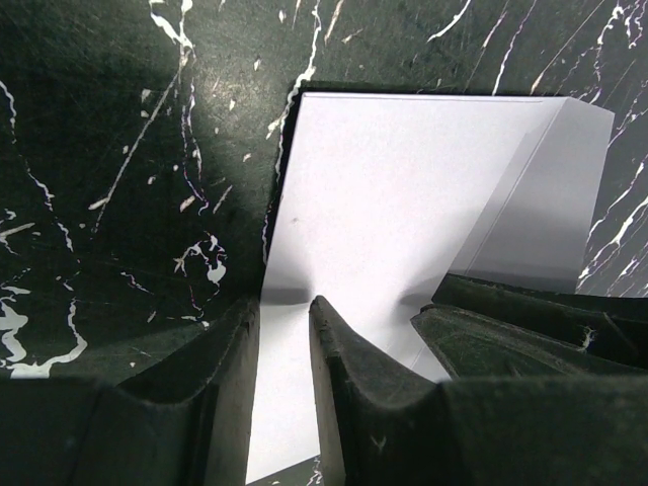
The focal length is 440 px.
- How far does the camera sit from the spot at pixel 219,142? I need it in cm.
- It's about 10.5 centimetres away.
- camera to the spot at pixel 305,458 distance pls
I need it in cm.
- The camera is 25.6 centimetres from the spot at pixel 305,458.
- Which object has the greater depth, the spot at pixel 172,180 or the spot at pixel 594,269?
- The spot at pixel 594,269 is farther.
